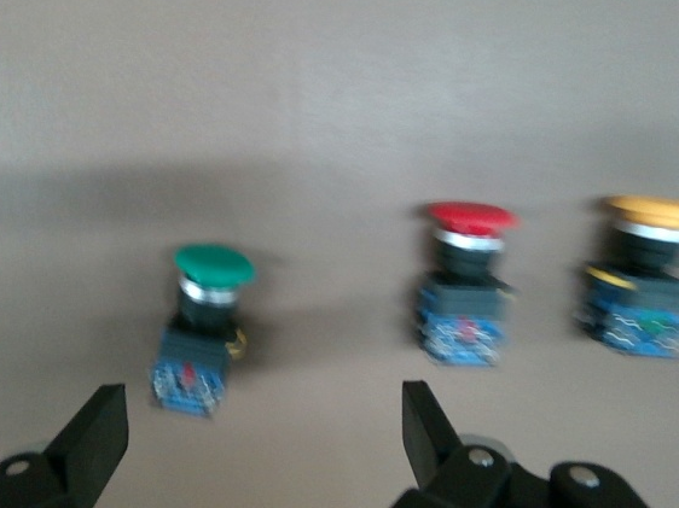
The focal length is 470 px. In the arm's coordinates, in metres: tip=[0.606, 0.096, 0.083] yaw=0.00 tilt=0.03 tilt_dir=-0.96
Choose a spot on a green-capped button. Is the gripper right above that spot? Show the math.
Green-capped button: at (210, 266)
Where the gripper would land: (270, 313)
Error right in the image ≈ -0.026 m
Error up in the image ≈ 0.031 m
Image right, in the arm's axes = (cos(yaw), sin(yaw)) = (cos(0.00), sin(0.00)) = (1.000, 0.000)
Image up, in the arm's axes = (-sin(yaw), cos(yaw)) = (0.000, 1.000)
Move = error right × image right + error up × image up = -0.026 × (1.000, 0.000) + 0.031 × (0.000, 1.000) = (-0.026, 0.031) m
New position = tip + move = (0.606, 0.096) + (-0.026, 0.031) = (0.580, 0.127) m
Length of the move = √((-0.026)² + 0.031²) = 0.040 m
Lined up (within 0.02 m)? 0.040 ≥ 0.02, so no
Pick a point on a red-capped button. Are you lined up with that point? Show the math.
Red-capped button: at (474, 219)
Where the gripper would land: (270, 313)
Error right in the image ≈ 0.094 m
Error up in the image ≈ 0.051 m
Image right, in the arm's axes = (cos(yaw), sin(yaw)) = (cos(0.00), sin(0.00)) = (1.000, 0.000)
Image up, in the arm's axes = (-sin(yaw), cos(yaw)) = (0.000, 1.000)
Move = error right × image right + error up × image up = 0.094 × (1.000, 0.000) + 0.051 × (0.000, 1.000) = (0.094, 0.051) m
New position = tip + move = (0.606, 0.096) + (0.094, 0.051) = (0.700, 0.147) m
Length of the move = √(0.094² + 0.051²) = 0.107 m
Lined up (within 0.02 m)? 0.107 ≥ 0.02, so no
